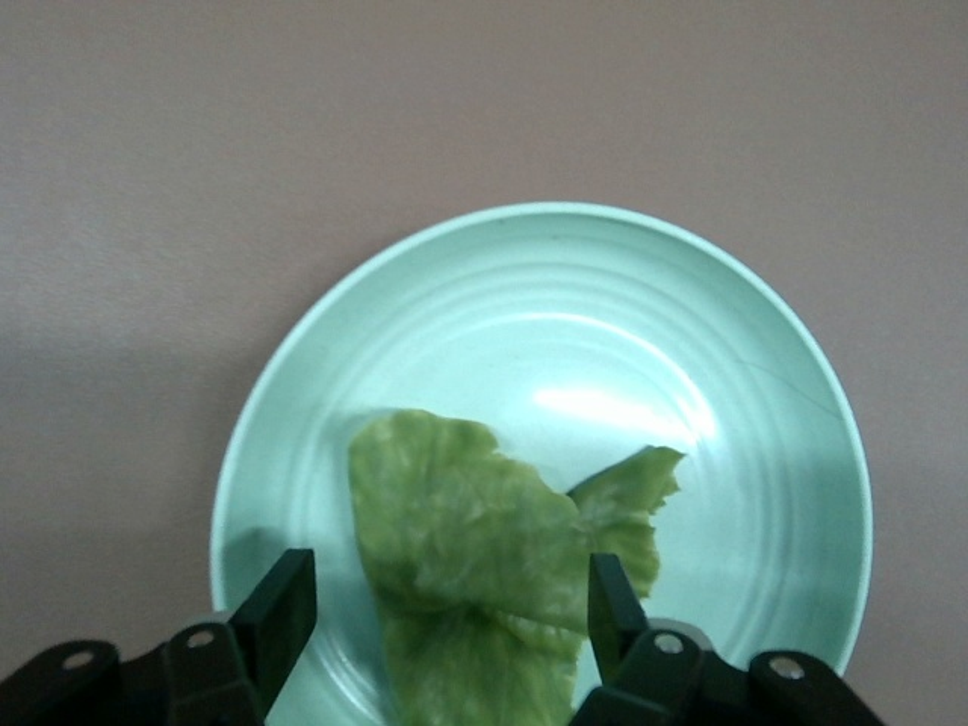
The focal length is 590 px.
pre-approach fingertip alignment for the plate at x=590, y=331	1.7 inches to the right / 2.8 inches up
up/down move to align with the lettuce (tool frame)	0.4 inches up
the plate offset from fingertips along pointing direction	1.2 inches
